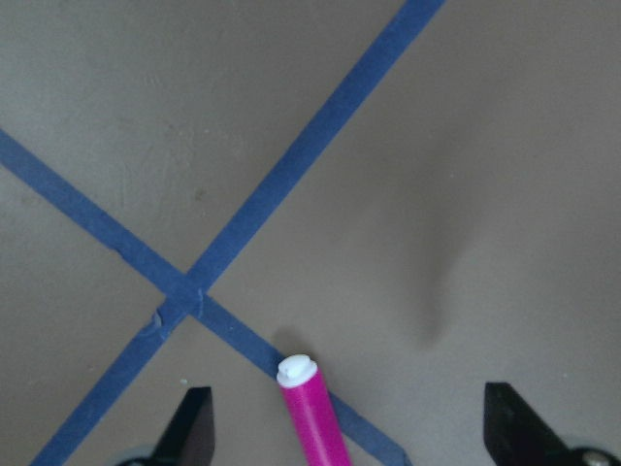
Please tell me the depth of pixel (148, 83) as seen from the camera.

0.153 meters.

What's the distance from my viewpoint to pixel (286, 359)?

0.162 meters.

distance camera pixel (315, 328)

0.166 meters.

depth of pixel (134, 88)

0.153 meters.

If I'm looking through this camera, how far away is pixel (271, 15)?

0.149 meters.

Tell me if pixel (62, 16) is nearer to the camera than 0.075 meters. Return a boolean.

False

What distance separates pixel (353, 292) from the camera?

0.164 meters.

